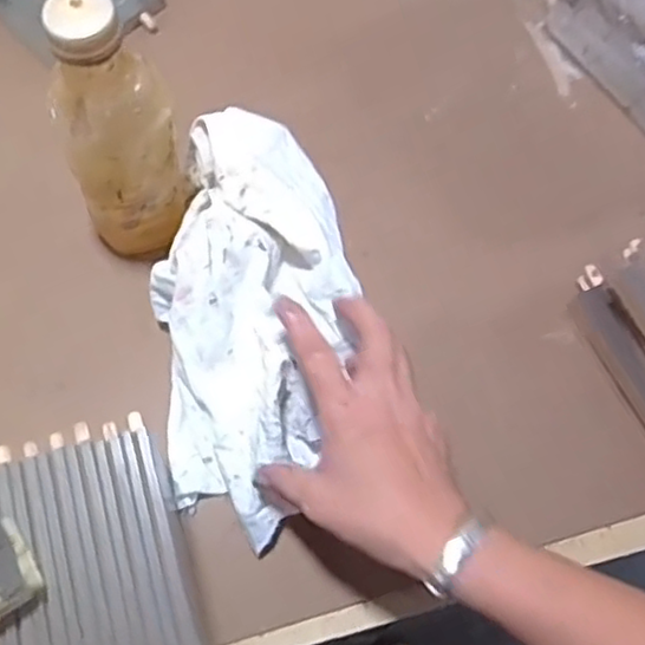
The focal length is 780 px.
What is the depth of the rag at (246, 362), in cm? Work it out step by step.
Edge pixels: (288, 128), (186, 508)
Real size ≈ 26.5 cm
Apparent size = √((288 - 186)² + (508 - 128)²) = 393 px
Distance from the camera = focal length · real size / apparent size = 780 · 26.5 / 393 = 52.6 cm
